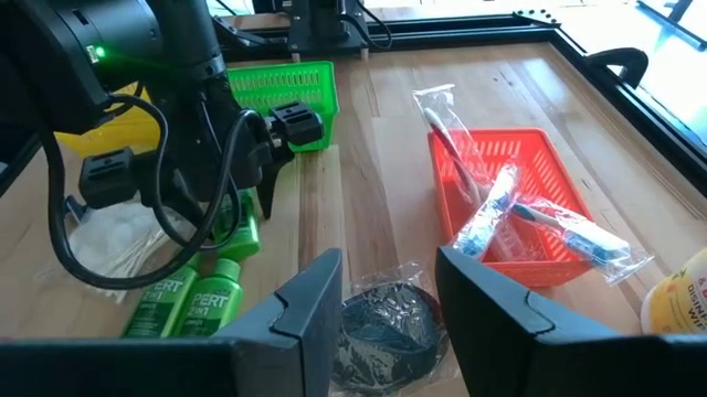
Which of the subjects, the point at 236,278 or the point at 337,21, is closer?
the point at 236,278

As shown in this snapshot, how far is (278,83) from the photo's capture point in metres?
0.443

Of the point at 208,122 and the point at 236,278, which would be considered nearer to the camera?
the point at 208,122

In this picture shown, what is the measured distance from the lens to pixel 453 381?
9.58 inches

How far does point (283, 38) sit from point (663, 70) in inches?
99.07

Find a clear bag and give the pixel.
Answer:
(386, 324)

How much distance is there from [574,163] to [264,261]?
1.124 feet

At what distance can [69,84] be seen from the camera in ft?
0.550

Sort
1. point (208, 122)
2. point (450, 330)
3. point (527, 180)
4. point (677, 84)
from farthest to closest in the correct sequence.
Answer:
1. point (677, 84)
2. point (527, 180)
3. point (208, 122)
4. point (450, 330)

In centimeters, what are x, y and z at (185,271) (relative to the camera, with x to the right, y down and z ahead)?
(-14.0, 5.9, 28.3)

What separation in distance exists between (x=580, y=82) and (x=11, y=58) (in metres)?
0.590

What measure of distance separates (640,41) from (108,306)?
10.261ft

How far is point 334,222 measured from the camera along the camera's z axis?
0.340 meters

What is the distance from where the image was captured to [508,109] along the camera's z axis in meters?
0.460

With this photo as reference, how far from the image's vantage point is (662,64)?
2.143 metres

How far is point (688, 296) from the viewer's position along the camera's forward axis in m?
0.222

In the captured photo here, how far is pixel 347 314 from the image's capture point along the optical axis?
10.57 inches

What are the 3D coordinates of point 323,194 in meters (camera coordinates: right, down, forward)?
(-0.038, -0.003, 0.365)
